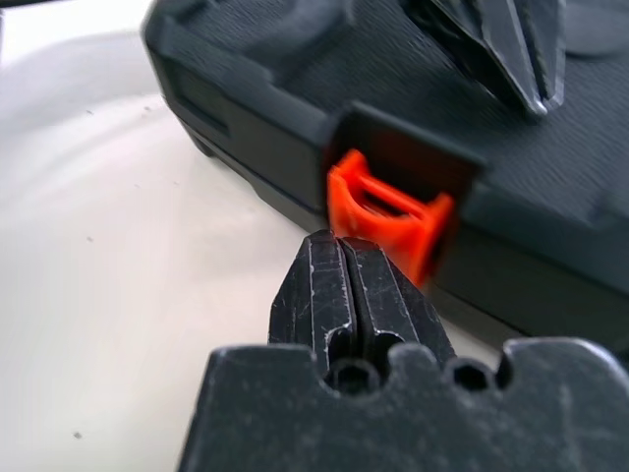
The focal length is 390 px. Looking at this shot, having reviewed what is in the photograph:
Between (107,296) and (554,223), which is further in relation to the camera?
(107,296)

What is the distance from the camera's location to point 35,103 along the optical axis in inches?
8.91

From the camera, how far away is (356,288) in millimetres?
74

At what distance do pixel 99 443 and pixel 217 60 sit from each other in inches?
4.92

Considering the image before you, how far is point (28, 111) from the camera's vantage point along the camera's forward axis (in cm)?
22.3

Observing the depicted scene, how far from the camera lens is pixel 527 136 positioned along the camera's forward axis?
85 mm

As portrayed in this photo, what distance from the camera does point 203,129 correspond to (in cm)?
14.3

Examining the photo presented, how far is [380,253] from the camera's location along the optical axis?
8.9 centimetres

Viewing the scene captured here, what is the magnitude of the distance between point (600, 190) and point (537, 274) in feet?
0.065

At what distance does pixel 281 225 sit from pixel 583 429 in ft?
0.410

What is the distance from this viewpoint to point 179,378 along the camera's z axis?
129mm

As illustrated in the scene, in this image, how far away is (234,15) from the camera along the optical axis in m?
0.128

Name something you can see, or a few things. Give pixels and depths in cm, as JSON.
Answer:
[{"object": "orange latch", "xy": [388, 211], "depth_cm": 9.9}]

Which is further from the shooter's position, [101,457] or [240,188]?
[240,188]

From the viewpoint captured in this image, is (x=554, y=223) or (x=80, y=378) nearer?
(x=554, y=223)

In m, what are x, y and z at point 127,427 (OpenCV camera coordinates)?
(-0.058, 0.062, 0.123)

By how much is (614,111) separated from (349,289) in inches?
2.84

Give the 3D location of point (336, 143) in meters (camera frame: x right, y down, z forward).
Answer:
(0.007, -0.023, 0.099)
